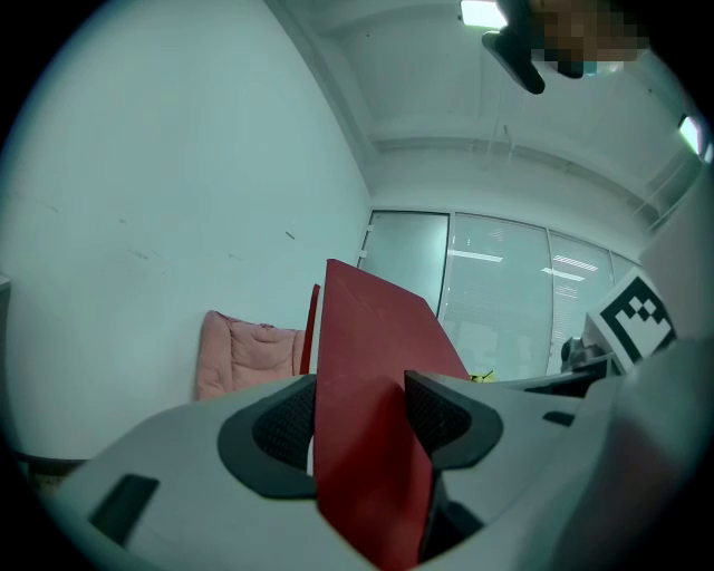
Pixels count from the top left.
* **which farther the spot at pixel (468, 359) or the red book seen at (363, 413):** The spot at pixel (468, 359)
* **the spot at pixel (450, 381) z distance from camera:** 8.7 centimetres
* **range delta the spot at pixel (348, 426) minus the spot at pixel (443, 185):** -160.6 centimetres
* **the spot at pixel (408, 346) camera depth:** 14.1 centimetres
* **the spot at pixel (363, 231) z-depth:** 187.1 centimetres
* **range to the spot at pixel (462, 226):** 151.7 centimetres
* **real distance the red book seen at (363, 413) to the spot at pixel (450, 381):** 5.9 centimetres
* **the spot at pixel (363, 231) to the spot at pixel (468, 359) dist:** 165.9 centimetres
